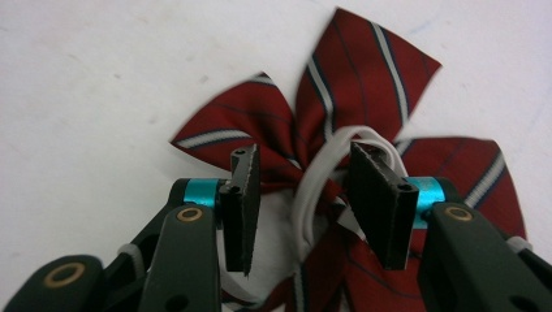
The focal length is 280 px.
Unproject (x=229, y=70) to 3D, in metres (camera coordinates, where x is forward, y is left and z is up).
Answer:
(0.148, 0.024, 0.044)

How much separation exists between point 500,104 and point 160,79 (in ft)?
0.589

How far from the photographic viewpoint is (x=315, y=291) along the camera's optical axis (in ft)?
0.321

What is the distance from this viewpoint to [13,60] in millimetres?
144

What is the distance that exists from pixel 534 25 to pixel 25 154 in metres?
0.281

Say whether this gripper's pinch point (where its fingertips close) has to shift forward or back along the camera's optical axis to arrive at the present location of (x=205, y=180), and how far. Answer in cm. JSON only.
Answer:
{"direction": "back", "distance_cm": 2.9}

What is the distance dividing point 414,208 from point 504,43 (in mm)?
153

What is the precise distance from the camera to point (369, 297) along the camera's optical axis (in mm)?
107

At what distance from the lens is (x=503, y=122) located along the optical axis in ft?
0.483

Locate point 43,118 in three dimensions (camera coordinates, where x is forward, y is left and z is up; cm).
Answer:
(13.7, 11.3, 1.8)

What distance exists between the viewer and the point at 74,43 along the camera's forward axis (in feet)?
0.488

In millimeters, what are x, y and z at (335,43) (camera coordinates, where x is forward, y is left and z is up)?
(147, -31, 58)

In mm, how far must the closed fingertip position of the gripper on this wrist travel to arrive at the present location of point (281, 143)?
20

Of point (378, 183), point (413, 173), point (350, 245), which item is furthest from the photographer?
point (413, 173)

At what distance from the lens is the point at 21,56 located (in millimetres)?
145

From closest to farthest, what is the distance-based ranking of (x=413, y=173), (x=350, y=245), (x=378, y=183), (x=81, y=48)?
(x=378, y=183) < (x=350, y=245) < (x=413, y=173) < (x=81, y=48)

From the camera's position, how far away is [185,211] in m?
0.069

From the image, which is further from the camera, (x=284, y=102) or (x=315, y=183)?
(x=284, y=102)

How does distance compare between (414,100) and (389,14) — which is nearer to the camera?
(414,100)

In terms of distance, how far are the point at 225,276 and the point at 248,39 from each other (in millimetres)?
120

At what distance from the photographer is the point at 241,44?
153mm

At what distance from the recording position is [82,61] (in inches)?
5.75

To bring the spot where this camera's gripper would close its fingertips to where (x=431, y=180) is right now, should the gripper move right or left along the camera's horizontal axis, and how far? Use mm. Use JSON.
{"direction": "right", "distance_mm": 37}

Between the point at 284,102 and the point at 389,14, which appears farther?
the point at 389,14

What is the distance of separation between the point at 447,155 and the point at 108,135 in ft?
0.528

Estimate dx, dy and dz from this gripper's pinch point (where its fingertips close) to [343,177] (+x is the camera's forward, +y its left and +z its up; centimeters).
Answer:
(0.6, -1.9, -0.3)

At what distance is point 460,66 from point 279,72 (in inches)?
3.95
